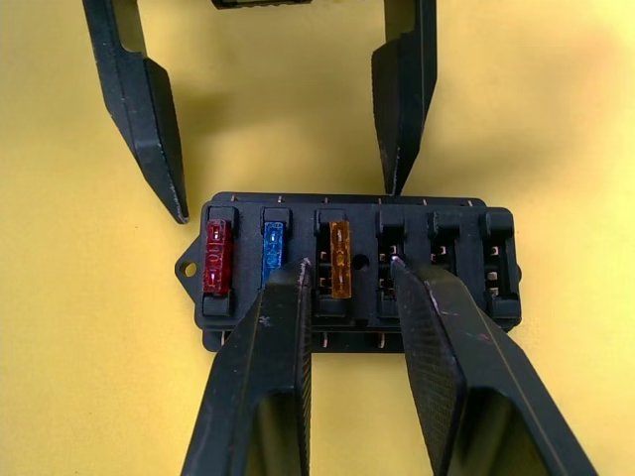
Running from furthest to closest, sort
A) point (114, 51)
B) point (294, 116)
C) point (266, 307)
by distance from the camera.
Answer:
point (294, 116), point (114, 51), point (266, 307)

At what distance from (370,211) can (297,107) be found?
2.13 inches

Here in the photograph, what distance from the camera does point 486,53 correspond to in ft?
0.511

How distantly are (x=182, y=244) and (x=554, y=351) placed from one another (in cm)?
13.1

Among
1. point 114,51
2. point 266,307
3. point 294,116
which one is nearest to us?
point 266,307

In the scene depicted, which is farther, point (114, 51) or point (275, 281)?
point (114, 51)

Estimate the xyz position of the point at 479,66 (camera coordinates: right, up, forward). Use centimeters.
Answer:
(6.4, 6.8, 15.4)

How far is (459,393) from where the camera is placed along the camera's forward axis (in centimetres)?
5.8

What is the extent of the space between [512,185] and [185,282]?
0.121 metres

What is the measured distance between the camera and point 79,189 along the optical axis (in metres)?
0.133

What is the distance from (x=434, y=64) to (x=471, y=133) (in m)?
0.041

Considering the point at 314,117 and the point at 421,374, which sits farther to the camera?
the point at 314,117

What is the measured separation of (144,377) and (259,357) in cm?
8.0

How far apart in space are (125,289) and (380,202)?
88 mm

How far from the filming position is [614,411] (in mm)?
129

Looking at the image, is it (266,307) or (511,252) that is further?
(511,252)

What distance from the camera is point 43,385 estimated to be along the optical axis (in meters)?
0.120

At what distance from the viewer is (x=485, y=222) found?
0.115m

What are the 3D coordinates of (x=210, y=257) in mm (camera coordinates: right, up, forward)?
(-31, -6, 110)

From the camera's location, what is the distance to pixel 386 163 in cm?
12.8

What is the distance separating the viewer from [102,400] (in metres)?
0.120

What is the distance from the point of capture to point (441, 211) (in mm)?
118

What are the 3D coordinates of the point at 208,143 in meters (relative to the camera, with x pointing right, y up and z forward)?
(-0.040, 0.034, 0.141)
